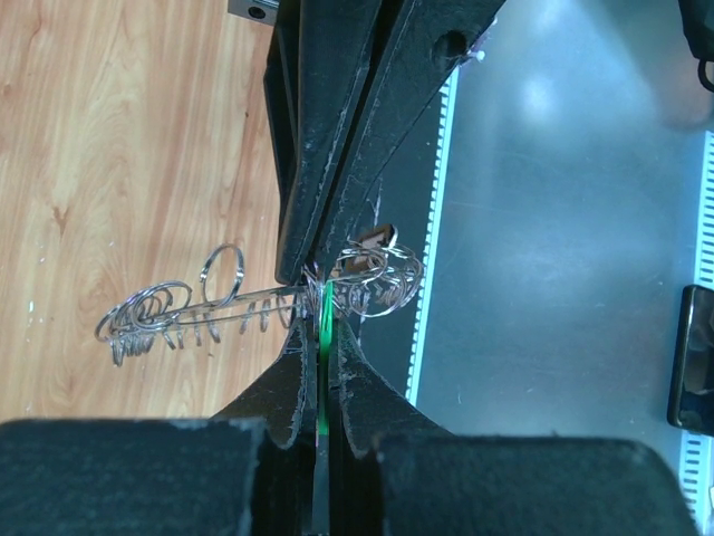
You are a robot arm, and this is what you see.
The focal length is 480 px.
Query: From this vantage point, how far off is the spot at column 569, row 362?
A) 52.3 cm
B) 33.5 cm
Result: A
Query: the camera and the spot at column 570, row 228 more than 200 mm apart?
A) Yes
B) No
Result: A
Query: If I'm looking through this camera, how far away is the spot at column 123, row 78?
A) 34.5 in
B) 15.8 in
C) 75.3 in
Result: B
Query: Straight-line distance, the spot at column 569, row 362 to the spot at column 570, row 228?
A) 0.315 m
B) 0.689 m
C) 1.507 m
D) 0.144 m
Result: D
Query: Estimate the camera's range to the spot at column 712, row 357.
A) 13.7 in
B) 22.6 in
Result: B
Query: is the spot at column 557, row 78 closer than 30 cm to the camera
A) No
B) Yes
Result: A
